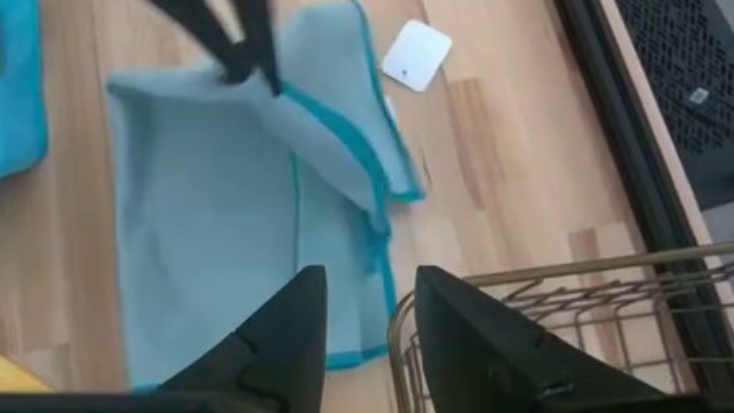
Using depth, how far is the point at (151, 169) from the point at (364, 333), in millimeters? 166 millimeters.
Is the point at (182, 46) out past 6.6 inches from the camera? Yes.
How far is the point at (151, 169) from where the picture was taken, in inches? 12.8 inches.
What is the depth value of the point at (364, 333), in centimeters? 31.7 centimeters.
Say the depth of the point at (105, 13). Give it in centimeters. 34.8 centimeters.
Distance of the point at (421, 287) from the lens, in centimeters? 10.1 centimeters.
